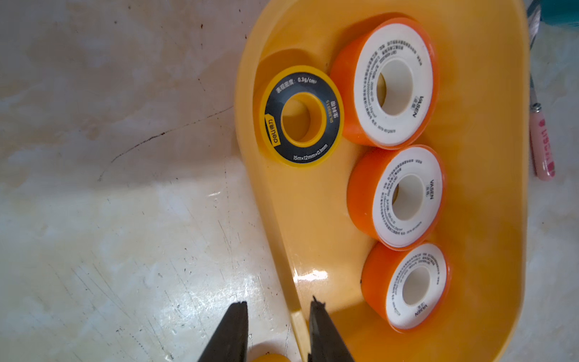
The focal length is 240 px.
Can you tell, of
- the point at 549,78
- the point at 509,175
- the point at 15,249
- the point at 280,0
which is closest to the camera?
the point at 280,0

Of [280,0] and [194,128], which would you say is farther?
[194,128]

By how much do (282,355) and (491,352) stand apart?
0.145 meters

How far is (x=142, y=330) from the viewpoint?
136 millimetres

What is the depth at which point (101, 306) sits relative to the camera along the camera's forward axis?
12.5 centimetres

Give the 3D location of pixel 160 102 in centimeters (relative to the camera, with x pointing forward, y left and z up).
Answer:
(12.2, 6.8, 3.9)

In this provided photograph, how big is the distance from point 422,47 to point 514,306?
176mm

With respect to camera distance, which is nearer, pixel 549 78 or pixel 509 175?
pixel 509 175

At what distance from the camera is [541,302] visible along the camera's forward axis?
0.339 meters

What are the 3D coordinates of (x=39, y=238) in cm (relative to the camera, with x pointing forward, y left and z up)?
(10.9, 12.4, -2.6)

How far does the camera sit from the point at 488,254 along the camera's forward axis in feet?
0.604

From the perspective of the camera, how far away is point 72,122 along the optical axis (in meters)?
0.108

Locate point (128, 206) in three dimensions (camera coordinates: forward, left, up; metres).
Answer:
(0.123, 0.087, -0.013)

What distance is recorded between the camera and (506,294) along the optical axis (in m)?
0.178

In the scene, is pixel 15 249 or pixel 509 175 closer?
pixel 15 249

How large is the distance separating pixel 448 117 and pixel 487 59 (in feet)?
0.128

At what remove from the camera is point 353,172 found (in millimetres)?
177

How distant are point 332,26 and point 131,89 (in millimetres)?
118

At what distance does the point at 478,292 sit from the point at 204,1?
26.0cm

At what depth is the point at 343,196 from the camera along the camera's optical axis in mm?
179

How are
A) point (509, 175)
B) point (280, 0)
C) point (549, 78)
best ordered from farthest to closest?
1. point (549, 78)
2. point (509, 175)
3. point (280, 0)

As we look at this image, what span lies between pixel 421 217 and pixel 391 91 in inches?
3.45

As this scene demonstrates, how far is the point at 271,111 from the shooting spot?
0.132 m
